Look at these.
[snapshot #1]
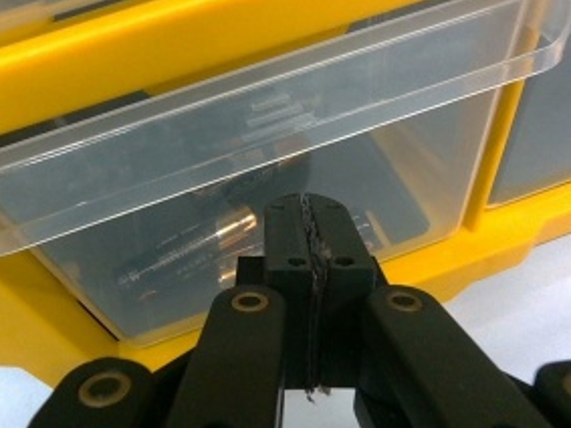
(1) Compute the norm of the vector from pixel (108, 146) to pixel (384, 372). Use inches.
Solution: Approx. 2.3 inches.
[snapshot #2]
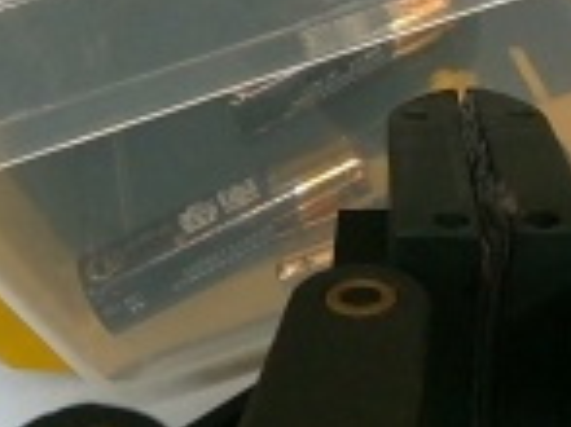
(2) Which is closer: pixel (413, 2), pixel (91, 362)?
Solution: Pixel (413, 2).
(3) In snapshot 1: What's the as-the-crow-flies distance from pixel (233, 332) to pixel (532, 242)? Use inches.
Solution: Approx. 4.7 inches.
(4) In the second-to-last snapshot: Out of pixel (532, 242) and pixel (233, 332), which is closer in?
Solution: Pixel (233, 332).
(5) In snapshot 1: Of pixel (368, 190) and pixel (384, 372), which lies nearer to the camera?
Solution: Pixel (384, 372).
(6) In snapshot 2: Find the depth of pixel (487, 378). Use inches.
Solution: Approx. 3.1 inches.
